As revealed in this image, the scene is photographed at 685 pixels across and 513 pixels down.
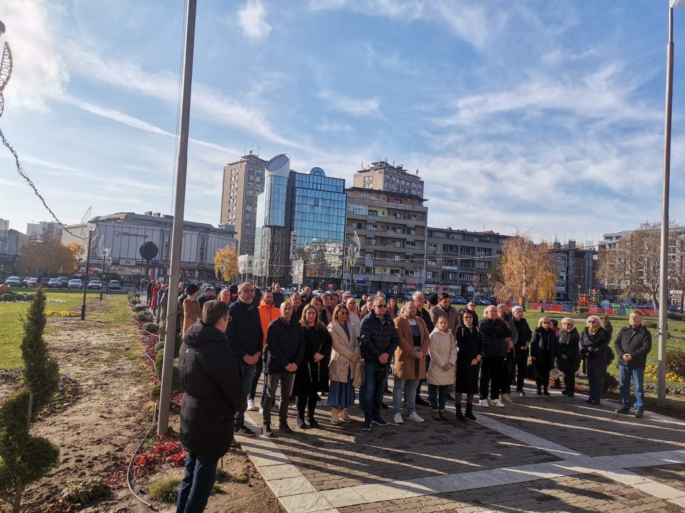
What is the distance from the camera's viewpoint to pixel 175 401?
320 inches

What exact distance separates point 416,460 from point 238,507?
241 cm

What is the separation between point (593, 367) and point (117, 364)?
1162cm

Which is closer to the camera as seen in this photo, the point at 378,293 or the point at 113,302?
the point at 378,293

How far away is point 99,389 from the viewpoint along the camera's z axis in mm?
9273

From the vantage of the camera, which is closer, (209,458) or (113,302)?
(209,458)

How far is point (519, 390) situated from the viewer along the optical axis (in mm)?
9969

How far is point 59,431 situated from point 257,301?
17.0ft

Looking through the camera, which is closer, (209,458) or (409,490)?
(209,458)

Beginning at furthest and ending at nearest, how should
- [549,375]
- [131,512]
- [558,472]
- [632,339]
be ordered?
[549,375], [632,339], [558,472], [131,512]

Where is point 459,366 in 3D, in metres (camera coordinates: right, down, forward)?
(2.06, 1.94, 7.75)

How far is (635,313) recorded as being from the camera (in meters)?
8.36

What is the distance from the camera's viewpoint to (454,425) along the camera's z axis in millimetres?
7348

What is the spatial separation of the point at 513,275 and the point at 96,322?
45.3m

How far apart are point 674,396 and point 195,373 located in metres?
11.9

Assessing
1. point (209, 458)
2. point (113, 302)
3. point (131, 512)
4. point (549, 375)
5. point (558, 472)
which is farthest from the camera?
point (113, 302)

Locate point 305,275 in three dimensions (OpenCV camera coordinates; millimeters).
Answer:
(-6332, 3222, 76000)

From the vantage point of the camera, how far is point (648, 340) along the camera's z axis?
837 centimetres

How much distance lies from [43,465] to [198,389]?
1896 mm

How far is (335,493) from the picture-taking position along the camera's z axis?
4.67 m

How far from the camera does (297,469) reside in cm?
526

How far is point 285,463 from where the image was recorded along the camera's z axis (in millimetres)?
5410

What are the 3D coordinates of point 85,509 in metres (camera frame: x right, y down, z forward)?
(-2.61, 2.57, 4.46)
